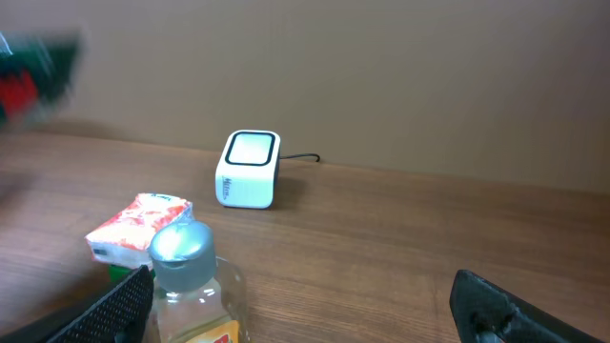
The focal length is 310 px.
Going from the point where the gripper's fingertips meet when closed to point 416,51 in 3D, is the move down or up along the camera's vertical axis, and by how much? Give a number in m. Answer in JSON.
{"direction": "up", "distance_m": 0.237}

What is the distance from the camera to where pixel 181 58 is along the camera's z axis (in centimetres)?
62.4

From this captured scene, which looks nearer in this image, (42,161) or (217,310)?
(217,310)

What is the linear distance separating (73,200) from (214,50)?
0.36m

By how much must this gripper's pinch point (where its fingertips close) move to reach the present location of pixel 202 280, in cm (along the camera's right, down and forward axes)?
(-5.1, 2.2, 6.5)

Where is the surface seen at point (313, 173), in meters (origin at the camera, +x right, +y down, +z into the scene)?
(0.022, 0.006, 0.599)

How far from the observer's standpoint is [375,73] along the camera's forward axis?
21.76 inches

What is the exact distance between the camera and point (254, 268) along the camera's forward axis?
0.36m

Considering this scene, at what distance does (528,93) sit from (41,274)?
0.73 meters

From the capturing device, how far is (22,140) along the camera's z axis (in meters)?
0.72

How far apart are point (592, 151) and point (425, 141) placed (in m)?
0.27

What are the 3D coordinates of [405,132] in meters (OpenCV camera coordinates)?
(0.196, -0.072, 0.584)

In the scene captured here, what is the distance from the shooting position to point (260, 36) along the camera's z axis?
0.57 metres

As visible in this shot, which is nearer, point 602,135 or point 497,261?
point 497,261

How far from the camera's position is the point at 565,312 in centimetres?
31.9

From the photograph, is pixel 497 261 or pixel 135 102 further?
pixel 135 102

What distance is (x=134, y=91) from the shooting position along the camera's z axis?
2.239ft

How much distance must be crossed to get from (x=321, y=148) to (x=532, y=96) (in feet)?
1.23

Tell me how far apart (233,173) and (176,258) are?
320 millimetres

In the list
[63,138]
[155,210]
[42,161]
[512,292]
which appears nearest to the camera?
[155,210]

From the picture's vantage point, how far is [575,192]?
55.1 centimetres

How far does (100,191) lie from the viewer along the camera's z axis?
1.692 ft

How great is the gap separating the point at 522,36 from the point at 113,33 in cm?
75.5

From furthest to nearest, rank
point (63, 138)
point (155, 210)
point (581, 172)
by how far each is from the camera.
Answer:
1. point (63, 138)
2. point (581, 172)
3. point (155, 210)

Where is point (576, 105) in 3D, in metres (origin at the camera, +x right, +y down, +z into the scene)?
(0.450, -0.108, 0.502)

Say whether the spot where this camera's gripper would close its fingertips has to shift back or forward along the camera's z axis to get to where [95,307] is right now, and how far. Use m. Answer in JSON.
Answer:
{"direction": "back", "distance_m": 0.025}

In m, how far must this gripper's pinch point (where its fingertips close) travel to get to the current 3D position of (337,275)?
0.28
